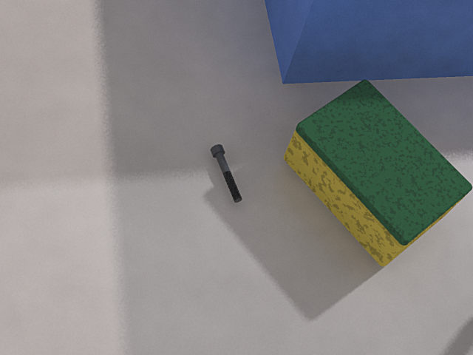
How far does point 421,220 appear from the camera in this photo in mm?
366

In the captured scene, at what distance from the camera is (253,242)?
389 millimetres

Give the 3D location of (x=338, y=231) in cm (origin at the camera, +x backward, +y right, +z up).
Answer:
(-40.0, 5.9, -3.1)

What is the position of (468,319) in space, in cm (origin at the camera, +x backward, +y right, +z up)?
(-38.7, 13.0, -8.0)

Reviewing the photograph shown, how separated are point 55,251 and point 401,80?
0.249 meters

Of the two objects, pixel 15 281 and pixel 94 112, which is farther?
pixel 94 112

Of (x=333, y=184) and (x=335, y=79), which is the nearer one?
(x=333, y=184)

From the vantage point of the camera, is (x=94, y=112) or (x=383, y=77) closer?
(x=94, y=112)

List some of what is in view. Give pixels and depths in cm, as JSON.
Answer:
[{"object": "bolt", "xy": [226, 171], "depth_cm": 40.0}]

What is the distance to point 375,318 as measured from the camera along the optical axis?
1.243 feet

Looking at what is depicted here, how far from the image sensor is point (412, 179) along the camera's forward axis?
0.377m

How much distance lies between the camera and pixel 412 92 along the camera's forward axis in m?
0.455

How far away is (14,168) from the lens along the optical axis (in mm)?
387

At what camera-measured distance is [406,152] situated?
15.15 inches

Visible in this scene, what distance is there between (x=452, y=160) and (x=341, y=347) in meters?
0.146

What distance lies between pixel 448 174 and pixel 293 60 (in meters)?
0.115

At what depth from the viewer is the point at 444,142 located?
0.441 meters

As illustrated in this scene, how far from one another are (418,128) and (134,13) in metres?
0.199
